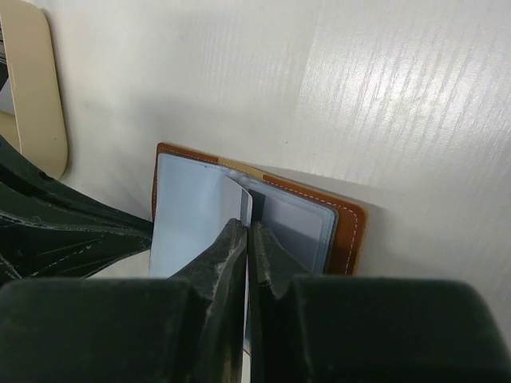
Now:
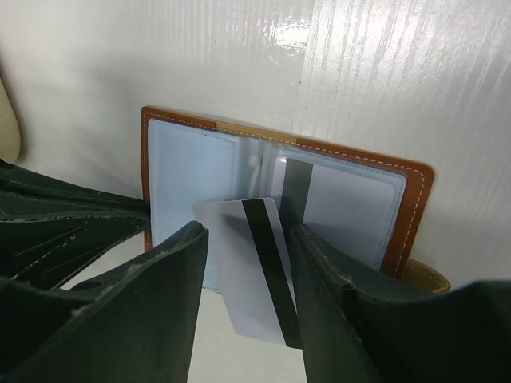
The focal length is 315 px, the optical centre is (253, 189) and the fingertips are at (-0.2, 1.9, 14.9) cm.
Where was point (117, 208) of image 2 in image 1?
[130, 227]
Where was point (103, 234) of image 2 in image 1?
[113, 248]
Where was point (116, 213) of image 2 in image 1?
[128, 231]
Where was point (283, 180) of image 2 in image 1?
[251, 209]
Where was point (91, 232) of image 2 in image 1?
[104, 245]
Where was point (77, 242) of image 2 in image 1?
[90, 252]
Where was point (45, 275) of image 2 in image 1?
[60, 275]
